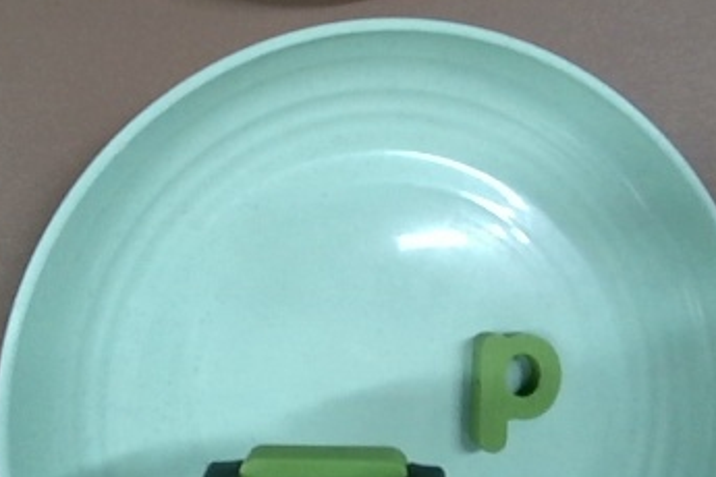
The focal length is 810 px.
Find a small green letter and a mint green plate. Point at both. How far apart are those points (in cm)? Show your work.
Small green letter: pixel (517, 366), depth ≈ 22.7 cm
Mint green plate: pixel (277, 264), depth ≈ 21.6 cm
Offset in the image plane ≈ 7.3 cm
Depth offset = 22.7 - 21.6 = 1.1 cm
Straight-line distance = sqrt(offset in the image plane^2 + depth offset^2) = sqrt(7.3^2 + 1.1^2) = 7.4 cm
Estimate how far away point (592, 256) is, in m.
0.232
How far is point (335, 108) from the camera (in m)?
0.215
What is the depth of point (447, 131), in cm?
22.4
